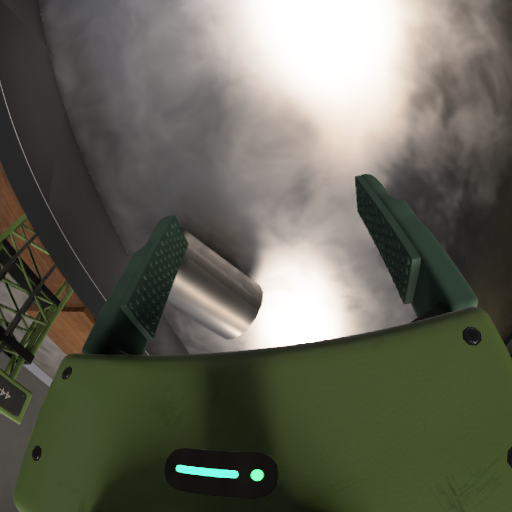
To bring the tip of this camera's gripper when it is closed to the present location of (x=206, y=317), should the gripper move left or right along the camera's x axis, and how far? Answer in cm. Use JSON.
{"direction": "left", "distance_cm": 5.1}

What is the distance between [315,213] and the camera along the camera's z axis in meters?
0.25

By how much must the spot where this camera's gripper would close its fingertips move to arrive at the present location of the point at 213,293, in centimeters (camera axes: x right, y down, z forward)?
(-4.3, 5.8, 9.0)

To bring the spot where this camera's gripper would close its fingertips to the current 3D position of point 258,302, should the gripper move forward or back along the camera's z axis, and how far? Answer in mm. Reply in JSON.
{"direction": "forward", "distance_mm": 115}

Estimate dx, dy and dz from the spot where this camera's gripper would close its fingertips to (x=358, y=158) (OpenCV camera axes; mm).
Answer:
(84, -60, 65)

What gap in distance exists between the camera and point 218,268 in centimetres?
24.3

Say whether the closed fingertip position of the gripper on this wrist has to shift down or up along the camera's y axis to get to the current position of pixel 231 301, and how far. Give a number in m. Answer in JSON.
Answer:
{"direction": "down", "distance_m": 0.067}

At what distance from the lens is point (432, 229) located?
245 millimetres

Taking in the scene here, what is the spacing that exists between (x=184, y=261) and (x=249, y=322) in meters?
0.09

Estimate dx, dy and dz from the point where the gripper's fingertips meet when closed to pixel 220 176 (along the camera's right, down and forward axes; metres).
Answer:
(-0.037, -0.046, 0.084)

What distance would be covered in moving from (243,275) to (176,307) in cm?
7.5

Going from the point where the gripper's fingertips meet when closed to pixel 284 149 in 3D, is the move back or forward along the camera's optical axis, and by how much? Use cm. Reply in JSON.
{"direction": "forward", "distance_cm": 6.6}

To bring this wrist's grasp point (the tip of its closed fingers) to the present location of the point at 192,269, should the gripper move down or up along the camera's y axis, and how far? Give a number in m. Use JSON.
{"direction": "down", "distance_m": 0.036}

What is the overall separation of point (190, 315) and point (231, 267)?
2.43 inches

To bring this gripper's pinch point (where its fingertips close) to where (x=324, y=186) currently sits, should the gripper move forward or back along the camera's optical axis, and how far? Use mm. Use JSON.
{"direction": "forward", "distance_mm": 84}

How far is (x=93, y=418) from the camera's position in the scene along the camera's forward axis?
0.140 ft

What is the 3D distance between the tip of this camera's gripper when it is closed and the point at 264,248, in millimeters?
132

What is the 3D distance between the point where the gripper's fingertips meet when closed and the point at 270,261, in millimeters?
144

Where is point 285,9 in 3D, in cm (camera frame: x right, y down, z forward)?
(2.2, -18.2, 13.7)

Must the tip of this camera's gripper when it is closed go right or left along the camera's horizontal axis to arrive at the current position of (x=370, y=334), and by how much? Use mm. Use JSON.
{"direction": "right", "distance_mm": 17}
